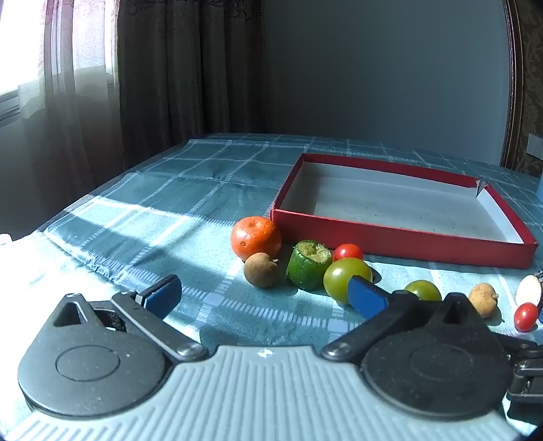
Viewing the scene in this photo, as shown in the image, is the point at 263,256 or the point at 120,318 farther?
the point at 263,256

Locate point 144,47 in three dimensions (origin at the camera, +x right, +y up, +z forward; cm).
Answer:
(-43.2, 59.9, 67.8)

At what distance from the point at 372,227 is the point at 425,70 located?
111.0 cm

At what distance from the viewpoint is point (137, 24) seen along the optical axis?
629 mm

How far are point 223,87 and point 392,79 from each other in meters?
0.767

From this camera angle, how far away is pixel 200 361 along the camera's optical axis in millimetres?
59

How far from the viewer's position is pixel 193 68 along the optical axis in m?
0.794

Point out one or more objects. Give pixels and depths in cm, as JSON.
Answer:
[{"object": "shallow red box", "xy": [400, 236], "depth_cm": 20.1}, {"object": "brown longan", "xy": [261, 270], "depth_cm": 18.5}]

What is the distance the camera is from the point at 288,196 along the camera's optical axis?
29.8 centimetres

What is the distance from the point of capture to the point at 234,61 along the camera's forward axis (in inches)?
41.38

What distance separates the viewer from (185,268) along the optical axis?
0.688ft

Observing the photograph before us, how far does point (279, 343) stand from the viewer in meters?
0.143

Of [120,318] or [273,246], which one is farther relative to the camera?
[273,246]

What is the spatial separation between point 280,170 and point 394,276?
271 mm

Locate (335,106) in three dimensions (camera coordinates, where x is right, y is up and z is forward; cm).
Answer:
(34.9, 54.7, 114.4)

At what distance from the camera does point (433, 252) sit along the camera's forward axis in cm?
19.9

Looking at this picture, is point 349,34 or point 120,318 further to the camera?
point 349,34

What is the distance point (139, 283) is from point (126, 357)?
0.154 meters
